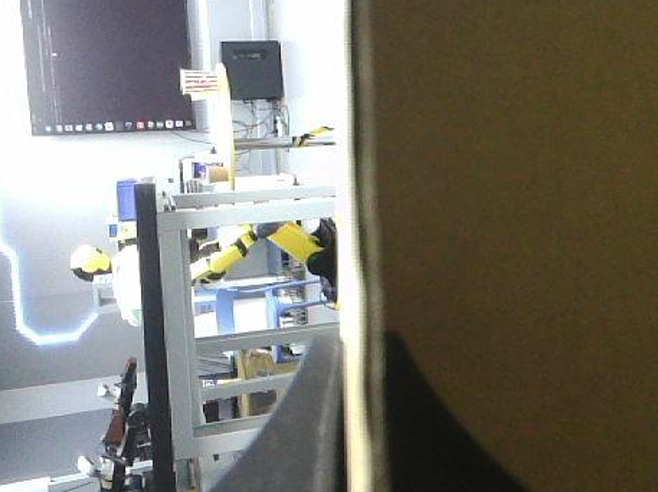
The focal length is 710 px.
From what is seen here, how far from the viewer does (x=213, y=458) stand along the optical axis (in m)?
1.962

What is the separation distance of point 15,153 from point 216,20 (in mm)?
2051

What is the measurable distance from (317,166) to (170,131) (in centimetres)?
184.9

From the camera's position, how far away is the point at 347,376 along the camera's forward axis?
0.337 feet

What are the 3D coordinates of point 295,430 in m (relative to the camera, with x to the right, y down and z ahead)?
(-0.004, 0.022, 0.087)

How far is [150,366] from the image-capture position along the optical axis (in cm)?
176.5

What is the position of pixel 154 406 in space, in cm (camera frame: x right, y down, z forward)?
(-42.2, 38.8, 178.1)

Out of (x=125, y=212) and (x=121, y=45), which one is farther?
(x=121, y=45)

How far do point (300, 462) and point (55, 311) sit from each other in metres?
6.935

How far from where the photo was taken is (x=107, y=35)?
5994 millimetres

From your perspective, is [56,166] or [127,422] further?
[56,166]

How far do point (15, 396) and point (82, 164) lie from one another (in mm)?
2168

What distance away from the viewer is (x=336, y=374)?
0.102 m

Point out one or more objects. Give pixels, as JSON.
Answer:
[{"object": "board", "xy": [585, 179]}]

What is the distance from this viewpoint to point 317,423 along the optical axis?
0.089 meters

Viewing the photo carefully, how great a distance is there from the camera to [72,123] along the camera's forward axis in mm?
6106

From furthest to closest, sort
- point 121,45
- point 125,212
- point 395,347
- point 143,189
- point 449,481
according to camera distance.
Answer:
point 121,45 → point 125,212 → point 143,189 → point 395,347 → point 449,481

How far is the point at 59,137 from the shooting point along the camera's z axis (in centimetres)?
616.8
